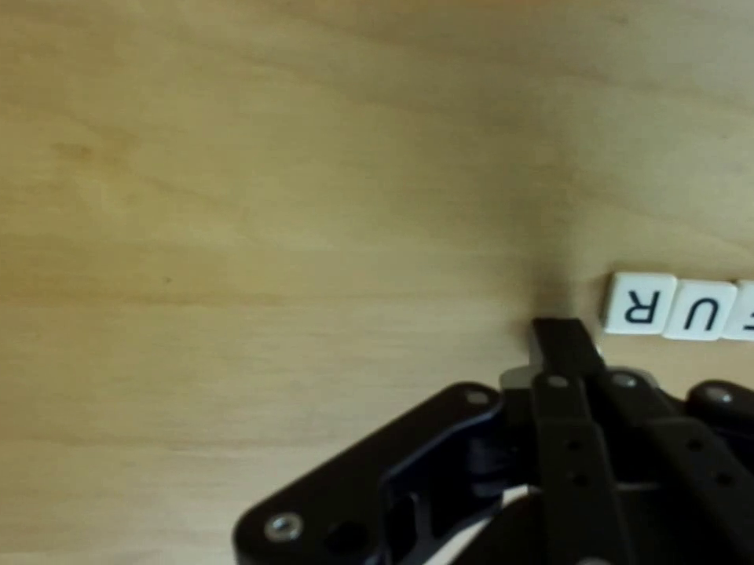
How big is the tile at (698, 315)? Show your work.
Physical span ≈ 1.9 cm
Edge pixels: (691, 340), (710, 281)
Span in the image = √((710 − 691)² + (340 − 281)²) = 62 px
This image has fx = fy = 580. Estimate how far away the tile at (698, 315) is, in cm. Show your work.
Distance = focal length × physical span ÷ span in the image = 580 × 1.9 ÷ 62 = 17.8 cm
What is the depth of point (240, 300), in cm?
15.8
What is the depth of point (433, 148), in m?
0.14
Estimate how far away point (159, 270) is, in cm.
15.2
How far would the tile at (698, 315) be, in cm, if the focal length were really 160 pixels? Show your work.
Distance = focal length × physical span ÷ span in the image = 160 × 1.9 ÷ 62 = 4.9 cm
